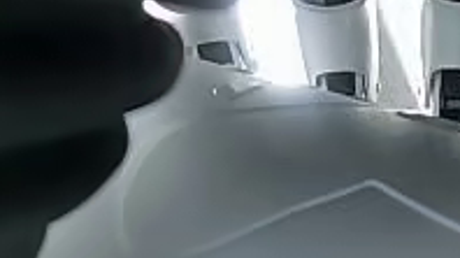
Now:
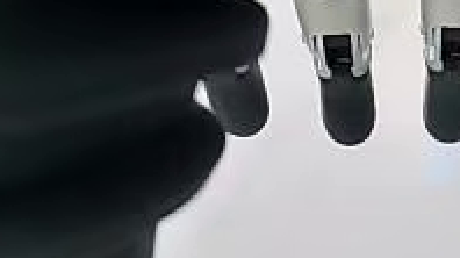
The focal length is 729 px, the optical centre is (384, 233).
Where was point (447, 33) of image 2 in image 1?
on the gripper
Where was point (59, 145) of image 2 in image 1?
on the gripper
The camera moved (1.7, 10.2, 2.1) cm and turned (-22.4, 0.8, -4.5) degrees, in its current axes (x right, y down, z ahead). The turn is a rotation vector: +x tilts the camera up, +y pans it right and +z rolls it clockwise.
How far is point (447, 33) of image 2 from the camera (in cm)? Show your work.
In image 1: it moves with the camera, so can't triangulate
Depth ≈ 16.5 cm
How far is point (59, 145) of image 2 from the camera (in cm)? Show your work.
In image 1: it moves with the camera, so can't triangulate
Depth ≈ 5.4 cm
